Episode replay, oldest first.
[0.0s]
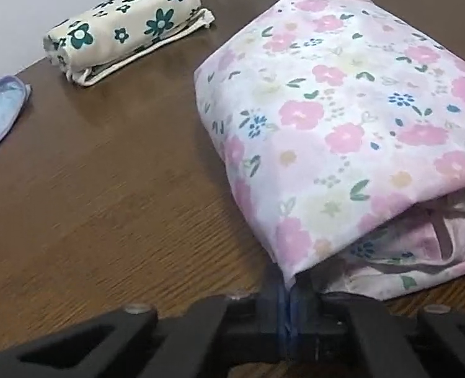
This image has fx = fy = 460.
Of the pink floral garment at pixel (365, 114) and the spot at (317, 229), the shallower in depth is the spot at (317, 229).
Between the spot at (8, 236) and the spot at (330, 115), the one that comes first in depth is the spot at (330, 115).
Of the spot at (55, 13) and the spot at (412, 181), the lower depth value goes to the spot at (412, 181).
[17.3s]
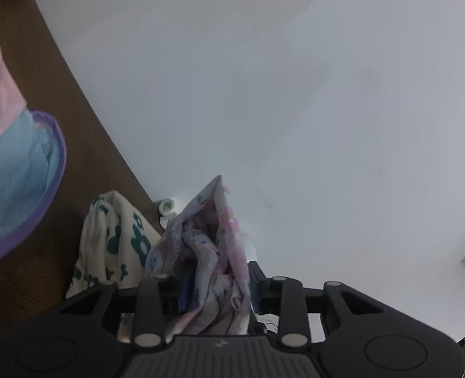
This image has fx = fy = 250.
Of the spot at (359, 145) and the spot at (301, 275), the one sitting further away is the spot at (301, 275).
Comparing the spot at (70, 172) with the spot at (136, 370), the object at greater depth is the spot at (70, 172).
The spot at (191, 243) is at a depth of 14.5 cm.
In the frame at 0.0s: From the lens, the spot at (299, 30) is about 21.7 cm away.
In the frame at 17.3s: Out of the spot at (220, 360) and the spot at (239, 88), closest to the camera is the spot at (220, 360).
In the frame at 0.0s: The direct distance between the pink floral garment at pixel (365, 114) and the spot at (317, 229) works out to 5.2 cm.
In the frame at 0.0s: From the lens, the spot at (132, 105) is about 36.3 cm away.
